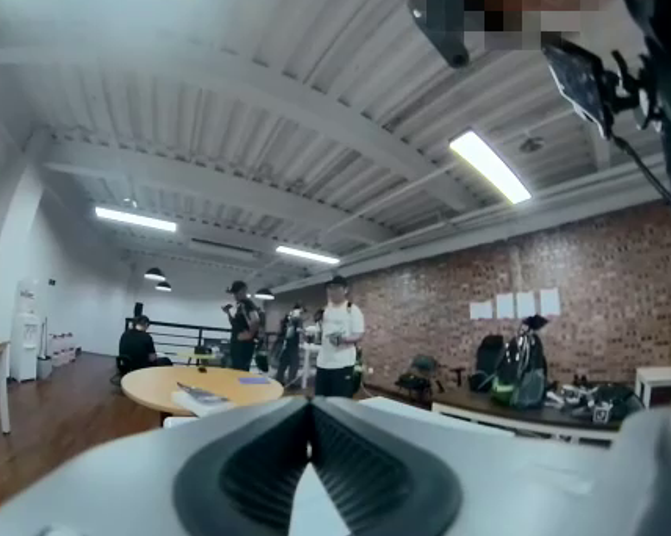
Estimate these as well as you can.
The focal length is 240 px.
> How long would a straight line from the surface at (130, 419) to the surface at (480, 144) be (metres)?
3.68
> How long would a straight line from the surface at (213, 213) to the surface at (116, 286) be (metres)?
2.66
> How long would a straight line from the surface at (406, 243) to the surface at (204, 309) be (metres)?
4.00
> Which of the surface at (406, 243) or the surface at (130, 419) is the shorter distance from the camera?
surface at (130, 419)
